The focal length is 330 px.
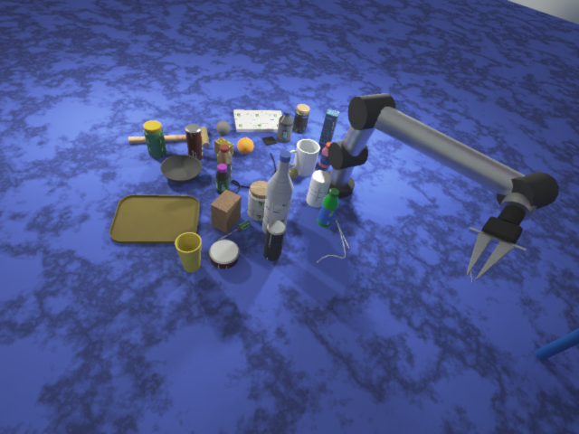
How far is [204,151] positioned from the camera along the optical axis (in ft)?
4.175

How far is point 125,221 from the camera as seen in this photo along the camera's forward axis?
0.998 m

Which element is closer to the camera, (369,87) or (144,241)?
(144,241)

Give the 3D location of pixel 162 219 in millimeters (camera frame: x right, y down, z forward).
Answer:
(-398, 7, 1022)

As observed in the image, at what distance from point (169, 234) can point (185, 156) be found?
33.8 centimetres

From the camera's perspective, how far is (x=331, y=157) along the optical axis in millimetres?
1125

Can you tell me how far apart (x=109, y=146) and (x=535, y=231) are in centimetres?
162.5

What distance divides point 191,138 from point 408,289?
87.3cm

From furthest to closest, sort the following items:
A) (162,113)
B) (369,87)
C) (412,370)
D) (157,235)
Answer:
1. (369,87)
2. (162,113)
3. (157,235)
4. (412,370)

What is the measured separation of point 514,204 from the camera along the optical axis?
822 millimetres

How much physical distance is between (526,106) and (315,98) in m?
1.322

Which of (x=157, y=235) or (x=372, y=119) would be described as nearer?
(x=372, y=119)

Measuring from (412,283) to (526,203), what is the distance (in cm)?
36.8

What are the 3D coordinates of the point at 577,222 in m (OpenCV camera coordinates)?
(1.146, 0.023, 1.298)

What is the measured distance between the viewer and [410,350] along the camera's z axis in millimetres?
855

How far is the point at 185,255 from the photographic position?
84.0cm

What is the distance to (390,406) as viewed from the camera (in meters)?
0.759

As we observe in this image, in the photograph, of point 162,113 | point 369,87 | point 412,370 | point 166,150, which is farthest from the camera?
point 369,87

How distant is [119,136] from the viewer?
1260 millimetres

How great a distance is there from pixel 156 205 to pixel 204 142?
34.6 centimetres

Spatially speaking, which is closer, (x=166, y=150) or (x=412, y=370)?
(x=412, y=370)

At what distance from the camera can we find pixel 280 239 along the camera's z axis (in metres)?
0.900

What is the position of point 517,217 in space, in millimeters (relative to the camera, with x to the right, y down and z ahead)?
(559, 1, 802)
